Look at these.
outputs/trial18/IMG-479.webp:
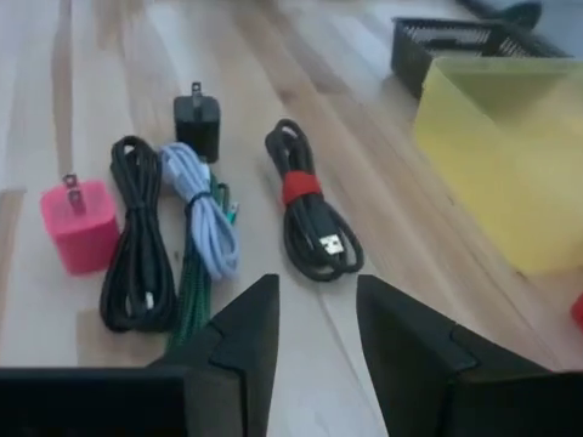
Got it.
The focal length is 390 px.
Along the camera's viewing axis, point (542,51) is 43.6 cm out.
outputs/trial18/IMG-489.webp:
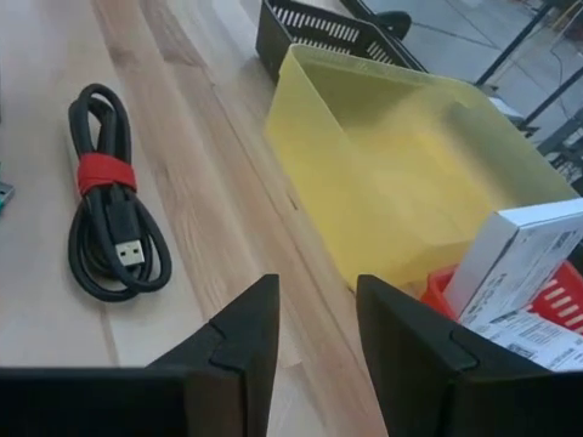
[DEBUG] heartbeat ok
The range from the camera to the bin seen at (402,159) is 40.3 cm.
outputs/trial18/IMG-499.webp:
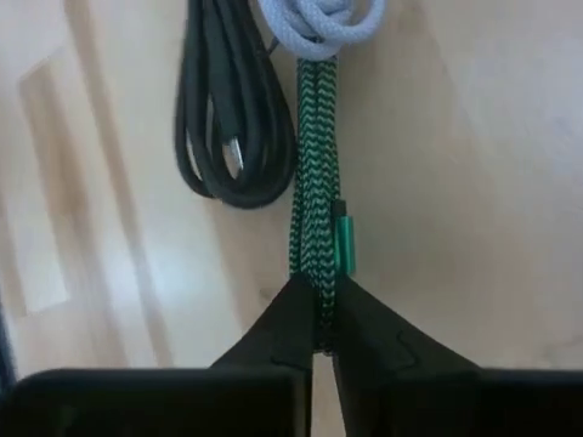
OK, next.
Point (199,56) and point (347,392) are 10.2 cm apart.
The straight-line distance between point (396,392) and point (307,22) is 8.6 cm.
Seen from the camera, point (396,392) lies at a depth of 5.7 cm.
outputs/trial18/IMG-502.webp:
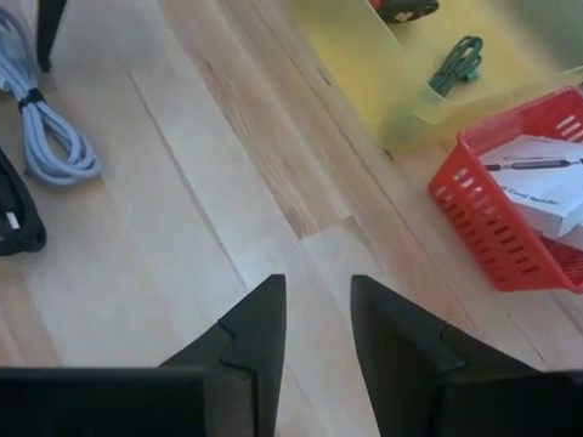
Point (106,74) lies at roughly 24.9 cm from the camera.
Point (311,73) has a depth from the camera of 31.0 cm.
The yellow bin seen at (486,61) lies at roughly 39.5 cm from the camera.
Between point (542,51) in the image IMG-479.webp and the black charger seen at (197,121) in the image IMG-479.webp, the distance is 39.5 cm.
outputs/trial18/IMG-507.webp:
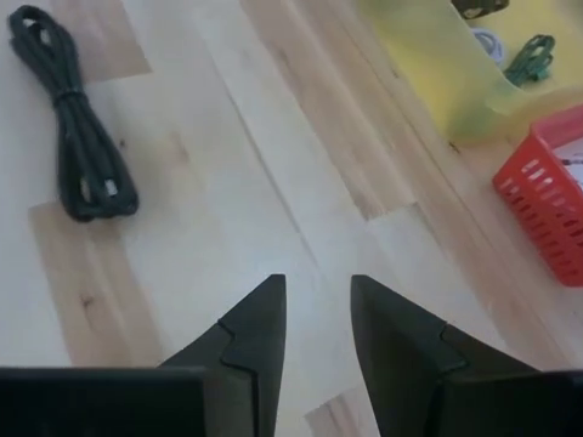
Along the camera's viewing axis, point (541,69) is 36.1 cm out.
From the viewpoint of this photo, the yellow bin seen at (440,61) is 28.4 cm away.
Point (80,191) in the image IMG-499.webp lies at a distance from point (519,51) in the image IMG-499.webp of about 17.3 cm.
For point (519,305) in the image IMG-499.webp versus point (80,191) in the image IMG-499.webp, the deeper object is point (80,191) in the image IMG-499.webp.
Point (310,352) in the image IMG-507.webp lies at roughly 20.9 cm from the camera.
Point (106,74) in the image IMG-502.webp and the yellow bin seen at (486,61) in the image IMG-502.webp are 35.1 cm apart.
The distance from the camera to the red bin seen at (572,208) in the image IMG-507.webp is 24.0 cm.
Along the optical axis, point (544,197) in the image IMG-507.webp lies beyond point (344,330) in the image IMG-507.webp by 3.8 cm.
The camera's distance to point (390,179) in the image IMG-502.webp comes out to 28.8 cm.
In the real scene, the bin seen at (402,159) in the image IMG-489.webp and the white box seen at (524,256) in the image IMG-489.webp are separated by 20.1 cm, point to point.
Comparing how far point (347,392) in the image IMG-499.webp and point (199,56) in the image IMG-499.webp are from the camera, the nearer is point (347,392) in the image IMG-499.webp.
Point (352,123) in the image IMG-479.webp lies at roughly 36.9 cm from the camera.
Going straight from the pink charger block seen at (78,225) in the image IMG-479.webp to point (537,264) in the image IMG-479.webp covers 28.3 cm.
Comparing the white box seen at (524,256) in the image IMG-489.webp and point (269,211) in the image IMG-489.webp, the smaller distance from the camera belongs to the white box seen at (524,256) in the image IMG-489.webp.
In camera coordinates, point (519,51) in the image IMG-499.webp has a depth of 10.5 cm.
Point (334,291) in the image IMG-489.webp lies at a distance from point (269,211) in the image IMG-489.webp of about 7.0 cm.
